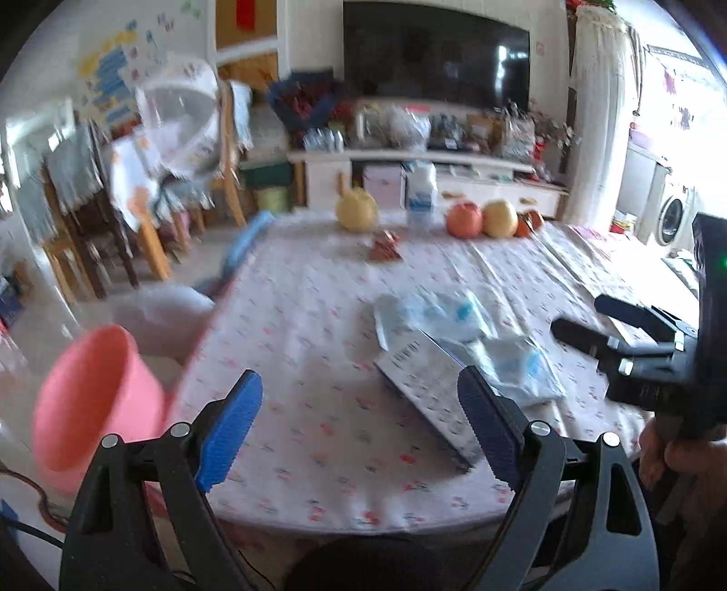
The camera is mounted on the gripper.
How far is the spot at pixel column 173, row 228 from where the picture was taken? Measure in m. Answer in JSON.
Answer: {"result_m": 1.383}
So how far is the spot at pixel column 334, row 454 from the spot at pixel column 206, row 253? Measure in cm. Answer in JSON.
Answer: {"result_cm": 154.3}
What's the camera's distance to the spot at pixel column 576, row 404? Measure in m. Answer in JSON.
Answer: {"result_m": 0.223}
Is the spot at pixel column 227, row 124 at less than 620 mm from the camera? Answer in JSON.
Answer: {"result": false}
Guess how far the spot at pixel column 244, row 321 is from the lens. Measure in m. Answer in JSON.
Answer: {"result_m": 0.340}
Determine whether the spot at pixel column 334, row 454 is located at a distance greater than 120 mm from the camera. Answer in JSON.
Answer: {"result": true}
